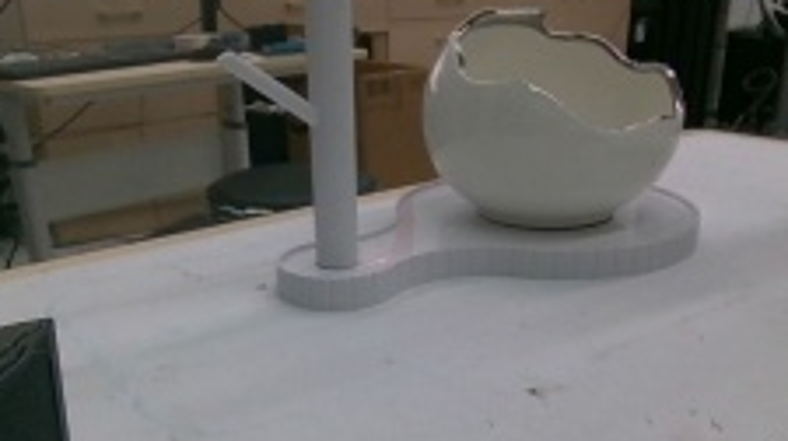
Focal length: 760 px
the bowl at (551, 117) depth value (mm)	350
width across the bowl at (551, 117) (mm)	123
